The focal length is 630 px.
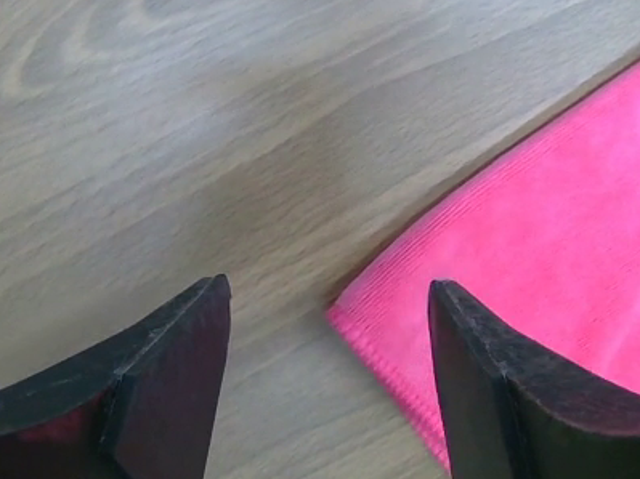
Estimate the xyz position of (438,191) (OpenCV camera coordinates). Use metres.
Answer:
(0.042, -0.017, 0.220)

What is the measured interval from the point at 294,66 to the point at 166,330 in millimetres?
123

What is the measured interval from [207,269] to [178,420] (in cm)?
11.0

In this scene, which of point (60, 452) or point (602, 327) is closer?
point (60, 452)

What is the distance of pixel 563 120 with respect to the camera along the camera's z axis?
0.701 ft

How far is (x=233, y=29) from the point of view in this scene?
20.3 cm

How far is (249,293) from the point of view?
0.22 meters

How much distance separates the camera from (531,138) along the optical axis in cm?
21.5

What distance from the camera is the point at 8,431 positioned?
0.208 feet

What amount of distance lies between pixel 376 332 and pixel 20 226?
123 millimetres

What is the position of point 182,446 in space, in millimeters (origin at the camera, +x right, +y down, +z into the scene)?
(-25, 37, 115)

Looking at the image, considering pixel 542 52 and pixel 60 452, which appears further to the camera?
pixel 542 52

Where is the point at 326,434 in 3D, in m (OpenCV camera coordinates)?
(0.003, 0.073, 0.236)

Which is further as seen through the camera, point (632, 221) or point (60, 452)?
point (632, 221)

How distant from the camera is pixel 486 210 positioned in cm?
21.4

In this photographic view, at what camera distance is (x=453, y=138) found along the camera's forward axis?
0.22 meters

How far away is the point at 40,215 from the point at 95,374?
0.14 meters

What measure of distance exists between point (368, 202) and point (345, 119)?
0.098 ft

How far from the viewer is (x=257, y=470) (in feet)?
0.78

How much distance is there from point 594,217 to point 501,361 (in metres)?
0.15

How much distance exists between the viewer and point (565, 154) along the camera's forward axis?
0.21 meters
